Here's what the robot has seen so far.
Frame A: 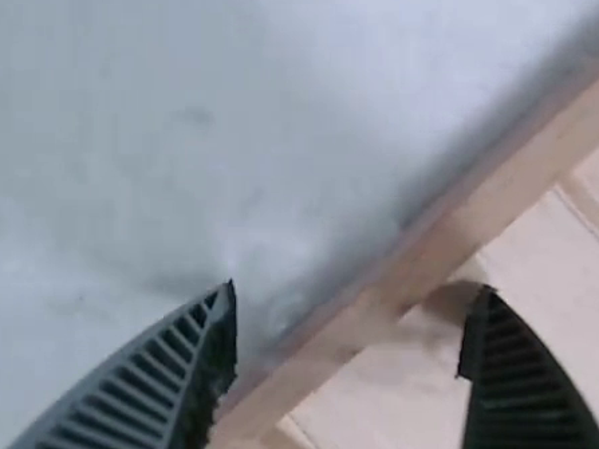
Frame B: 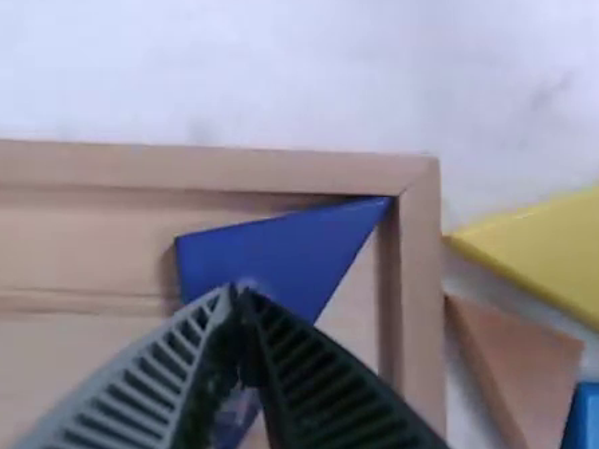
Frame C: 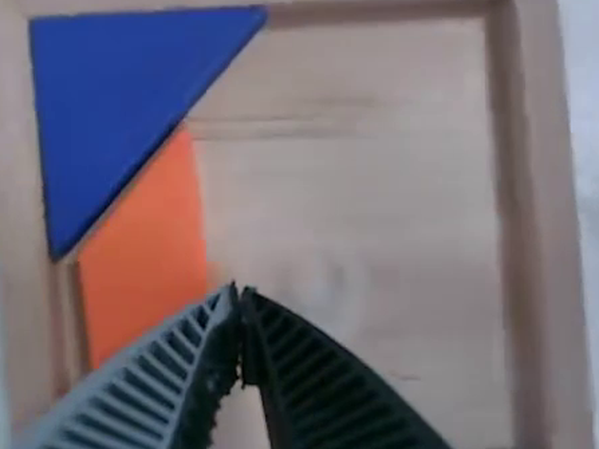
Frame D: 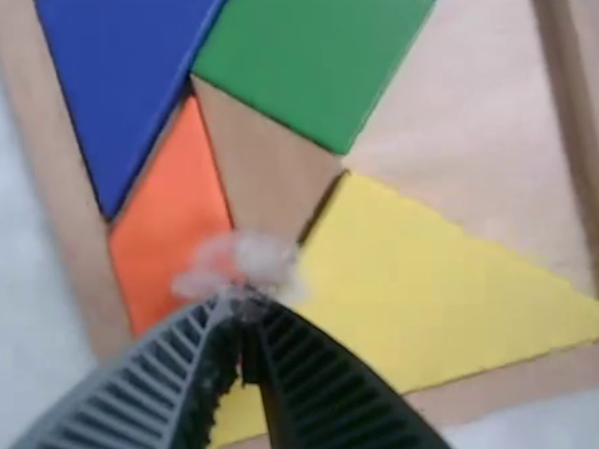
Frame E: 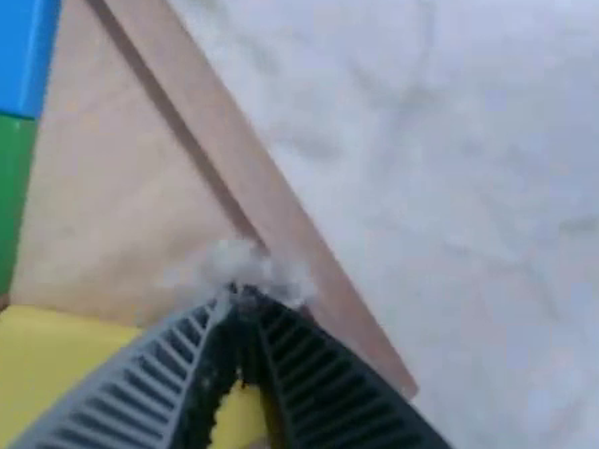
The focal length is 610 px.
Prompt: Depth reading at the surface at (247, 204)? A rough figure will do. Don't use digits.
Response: four inches

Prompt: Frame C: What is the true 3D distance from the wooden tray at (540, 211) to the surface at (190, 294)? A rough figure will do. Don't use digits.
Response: three inches

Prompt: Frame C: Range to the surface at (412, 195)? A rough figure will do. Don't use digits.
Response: five inches

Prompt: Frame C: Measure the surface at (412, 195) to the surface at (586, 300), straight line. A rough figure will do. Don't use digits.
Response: two inches

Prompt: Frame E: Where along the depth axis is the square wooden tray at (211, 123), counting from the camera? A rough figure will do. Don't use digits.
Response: four inches

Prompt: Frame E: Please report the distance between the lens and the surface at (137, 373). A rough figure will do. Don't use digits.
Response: four inches

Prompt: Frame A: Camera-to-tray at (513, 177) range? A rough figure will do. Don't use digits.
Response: five inches

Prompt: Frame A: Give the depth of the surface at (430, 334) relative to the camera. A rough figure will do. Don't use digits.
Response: six inches

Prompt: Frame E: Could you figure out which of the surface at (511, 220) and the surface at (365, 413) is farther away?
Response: the surface at (511, 220)

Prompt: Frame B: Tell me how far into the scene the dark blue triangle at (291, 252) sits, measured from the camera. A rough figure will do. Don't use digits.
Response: five inches

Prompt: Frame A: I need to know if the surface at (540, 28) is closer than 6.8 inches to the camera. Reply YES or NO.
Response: YES

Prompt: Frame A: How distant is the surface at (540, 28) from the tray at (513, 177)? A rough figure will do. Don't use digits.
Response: one inch

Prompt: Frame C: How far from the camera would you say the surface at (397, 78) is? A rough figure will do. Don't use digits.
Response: five inches

